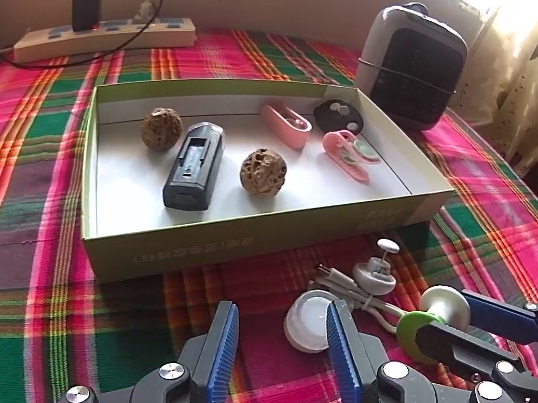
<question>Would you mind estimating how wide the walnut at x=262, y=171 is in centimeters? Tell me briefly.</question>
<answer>It's about 2.8 cm across.</answer>
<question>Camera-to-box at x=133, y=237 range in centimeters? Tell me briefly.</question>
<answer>I'd say 12.3 cm.</answer>
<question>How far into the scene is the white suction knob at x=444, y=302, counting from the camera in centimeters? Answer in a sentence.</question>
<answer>The camera is 15.1 cm from the white suction knob at x=444, y=302.</answer>
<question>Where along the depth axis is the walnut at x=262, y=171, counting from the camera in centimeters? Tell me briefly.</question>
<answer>The depth is 18.7 cm.</answer>
